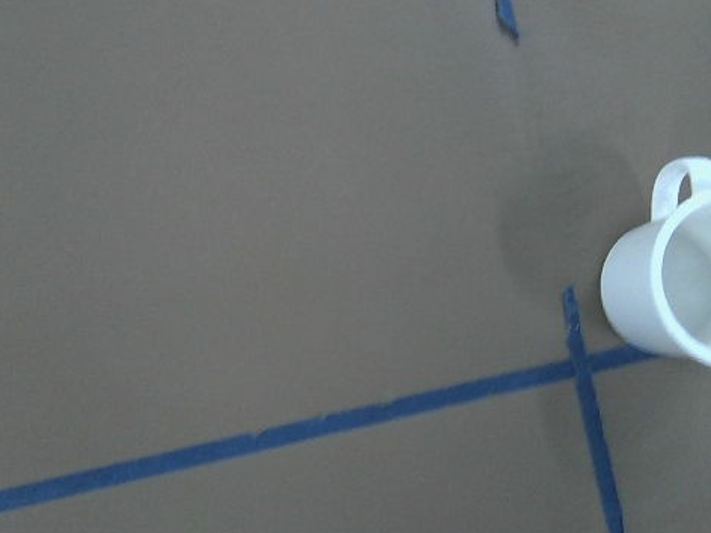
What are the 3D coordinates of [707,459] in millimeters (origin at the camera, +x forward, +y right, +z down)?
(359, 183, 101)

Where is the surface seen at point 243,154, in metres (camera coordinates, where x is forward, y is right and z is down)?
(0.356, -0.057, -0.057)

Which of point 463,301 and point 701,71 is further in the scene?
point 701,71

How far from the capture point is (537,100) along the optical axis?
0.373 metres

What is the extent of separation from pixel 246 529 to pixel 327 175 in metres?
0.178

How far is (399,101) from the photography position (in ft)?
1.205

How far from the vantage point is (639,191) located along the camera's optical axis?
372mm

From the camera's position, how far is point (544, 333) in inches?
14.11

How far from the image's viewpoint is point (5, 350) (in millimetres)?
339

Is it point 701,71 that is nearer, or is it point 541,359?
point 541,359

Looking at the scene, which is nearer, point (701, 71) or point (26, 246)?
point (26, 246)

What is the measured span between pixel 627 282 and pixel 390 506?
0.158m

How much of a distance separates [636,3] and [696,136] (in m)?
0.081

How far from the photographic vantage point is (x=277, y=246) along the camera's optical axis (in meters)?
0.352

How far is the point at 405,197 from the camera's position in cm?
36.2

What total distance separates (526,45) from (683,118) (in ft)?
0.312

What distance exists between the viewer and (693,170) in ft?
1.080

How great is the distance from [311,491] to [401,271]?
117 mm

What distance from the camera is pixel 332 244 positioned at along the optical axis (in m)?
0.355

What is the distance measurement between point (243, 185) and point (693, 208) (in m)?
0.212

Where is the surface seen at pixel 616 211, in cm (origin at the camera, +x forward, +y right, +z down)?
(37.0, 14.0, -2.9)
